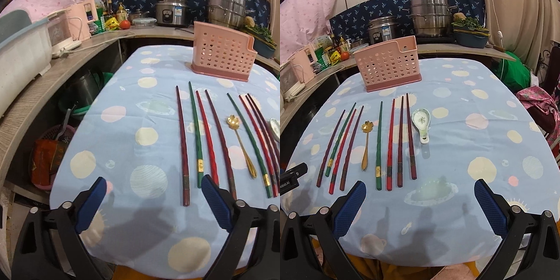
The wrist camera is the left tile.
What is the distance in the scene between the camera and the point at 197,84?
0.894ft

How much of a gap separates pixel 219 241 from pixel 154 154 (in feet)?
0.507

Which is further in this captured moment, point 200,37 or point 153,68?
point 153,68

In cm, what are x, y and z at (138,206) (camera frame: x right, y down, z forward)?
(-0.3, 8.2, 14.8)

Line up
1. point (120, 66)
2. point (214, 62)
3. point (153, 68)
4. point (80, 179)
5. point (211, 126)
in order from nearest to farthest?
1. point (80, 179)
2. point (211, 126)
3. point (214, 62)
4. point (153, 68)
5. point (120, 66)

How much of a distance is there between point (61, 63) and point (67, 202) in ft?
1.398

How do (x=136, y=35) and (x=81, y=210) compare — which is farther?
(x=136, y=35)

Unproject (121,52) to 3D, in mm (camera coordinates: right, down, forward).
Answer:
(-124, -517, 657)

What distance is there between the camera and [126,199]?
0.156m

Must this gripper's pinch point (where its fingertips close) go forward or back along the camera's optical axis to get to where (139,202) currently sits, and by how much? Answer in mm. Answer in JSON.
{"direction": "forward", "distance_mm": 21}

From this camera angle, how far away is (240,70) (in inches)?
10.02

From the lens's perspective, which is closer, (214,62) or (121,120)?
(121,120)

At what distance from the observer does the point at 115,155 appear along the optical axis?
19.3 centimetres

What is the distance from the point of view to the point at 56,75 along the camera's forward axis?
26.5cm

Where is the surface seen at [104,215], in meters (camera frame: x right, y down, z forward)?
(-0.048, 0.096, 0.145)

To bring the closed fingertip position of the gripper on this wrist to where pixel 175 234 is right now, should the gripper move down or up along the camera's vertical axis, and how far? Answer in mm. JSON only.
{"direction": "down", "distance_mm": 77}

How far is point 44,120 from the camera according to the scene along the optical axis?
536 millimetres

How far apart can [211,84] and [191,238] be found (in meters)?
0.320

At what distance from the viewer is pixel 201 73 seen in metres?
0.299

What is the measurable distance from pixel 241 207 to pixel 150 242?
0.115 m

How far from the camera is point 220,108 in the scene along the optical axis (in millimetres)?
222

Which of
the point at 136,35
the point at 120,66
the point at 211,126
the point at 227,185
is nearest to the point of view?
the point at 227,185

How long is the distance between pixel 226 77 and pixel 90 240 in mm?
462

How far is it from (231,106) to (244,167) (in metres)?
0.138

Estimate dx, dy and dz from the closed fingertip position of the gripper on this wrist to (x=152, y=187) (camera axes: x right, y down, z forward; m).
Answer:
(0.002, 0.026, 0.030)

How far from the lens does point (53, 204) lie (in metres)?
0.159

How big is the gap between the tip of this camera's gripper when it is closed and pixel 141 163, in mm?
52
